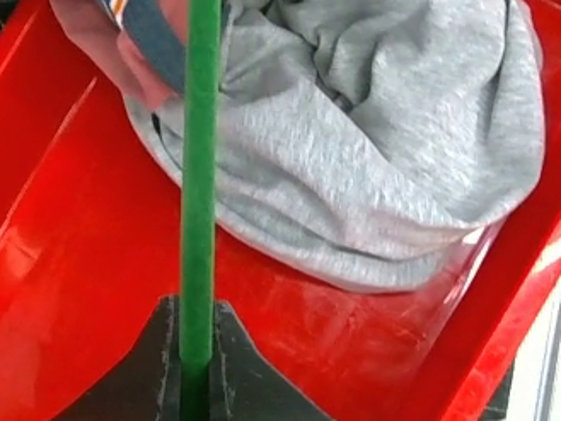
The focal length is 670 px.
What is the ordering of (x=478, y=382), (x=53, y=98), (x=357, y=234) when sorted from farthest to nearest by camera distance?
(x=53, y=98) > (x=357, y=234) > (x=478, y=382)

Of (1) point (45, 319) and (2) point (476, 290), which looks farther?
(1) point (45, 319)

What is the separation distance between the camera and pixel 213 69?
0.350 feet

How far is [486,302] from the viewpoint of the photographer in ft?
1.05

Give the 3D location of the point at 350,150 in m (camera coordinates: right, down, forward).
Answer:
(0.031, -0.027, 0.305)

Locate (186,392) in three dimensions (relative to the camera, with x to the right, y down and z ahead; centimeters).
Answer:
(-1.3, 2.6, 9.2)

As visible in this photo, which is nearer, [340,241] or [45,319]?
[340,241]

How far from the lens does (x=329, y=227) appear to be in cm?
31.8

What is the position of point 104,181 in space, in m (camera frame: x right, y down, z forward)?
(-0.107, -0.018, 0.397)

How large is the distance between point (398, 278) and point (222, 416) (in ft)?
0.88

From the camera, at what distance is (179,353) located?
0.340ft

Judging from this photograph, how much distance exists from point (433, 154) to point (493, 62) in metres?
0.05

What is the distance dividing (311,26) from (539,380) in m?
0.22

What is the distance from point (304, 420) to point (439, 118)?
260mm

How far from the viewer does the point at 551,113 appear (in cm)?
37.9

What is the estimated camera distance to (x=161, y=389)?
0.09 meters

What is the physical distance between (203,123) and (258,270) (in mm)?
274

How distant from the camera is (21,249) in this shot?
0.40 meters

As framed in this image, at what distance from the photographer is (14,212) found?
39.9 cm

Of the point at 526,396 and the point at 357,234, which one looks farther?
the point at 526,396

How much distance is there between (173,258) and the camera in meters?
0.39

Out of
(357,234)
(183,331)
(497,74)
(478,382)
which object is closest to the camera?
(183,331)

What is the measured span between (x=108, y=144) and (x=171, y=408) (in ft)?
1.10
